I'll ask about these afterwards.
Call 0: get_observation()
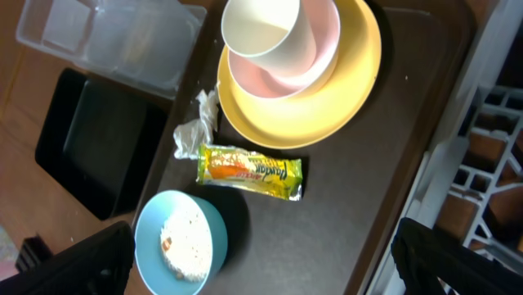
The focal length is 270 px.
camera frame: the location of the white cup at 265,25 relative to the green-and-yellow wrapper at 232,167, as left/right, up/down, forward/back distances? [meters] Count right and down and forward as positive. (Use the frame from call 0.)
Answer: (+0.036, -0.130, -0.082)
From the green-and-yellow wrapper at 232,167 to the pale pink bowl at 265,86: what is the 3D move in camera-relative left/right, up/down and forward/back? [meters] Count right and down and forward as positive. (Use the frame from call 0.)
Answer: (+0.038, -0.091, -0.021)
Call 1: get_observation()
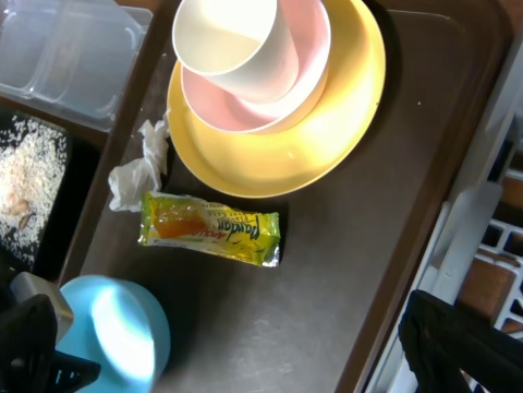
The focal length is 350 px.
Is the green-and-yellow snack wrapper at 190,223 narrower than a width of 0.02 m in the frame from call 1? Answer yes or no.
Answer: no
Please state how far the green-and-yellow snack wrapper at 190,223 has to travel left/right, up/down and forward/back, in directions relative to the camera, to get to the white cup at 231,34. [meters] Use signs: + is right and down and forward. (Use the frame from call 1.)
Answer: (+0.034, -0.130, -0.081)
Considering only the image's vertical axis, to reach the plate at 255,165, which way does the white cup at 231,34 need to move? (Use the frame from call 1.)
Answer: down
